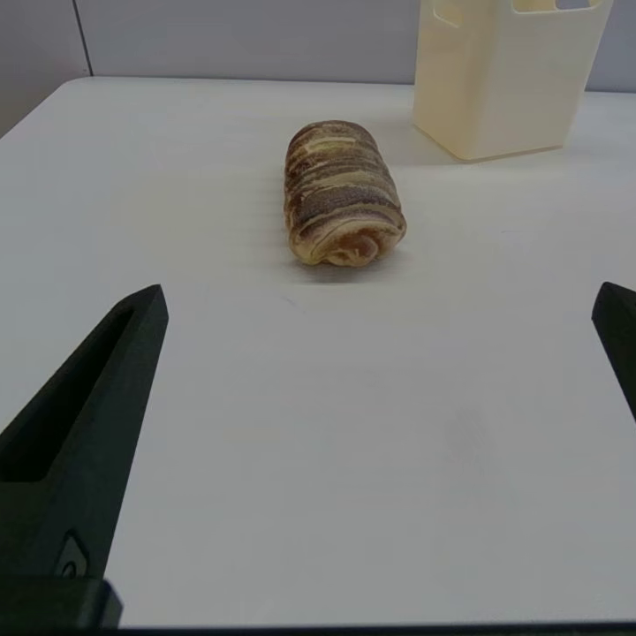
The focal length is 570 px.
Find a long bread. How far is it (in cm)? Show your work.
Location: (342, 194)
Opposite edges: (283, 193), (397, 193)
Size in pixels = 397 - 283 = 114 px
True size ~ 6.9 cm
Depth = focal length * true size / size in pixels = 570 * 6.9 / 114 = 34.5 cm
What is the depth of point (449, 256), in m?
0.351
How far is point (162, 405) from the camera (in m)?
0.258
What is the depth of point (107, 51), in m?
0.572
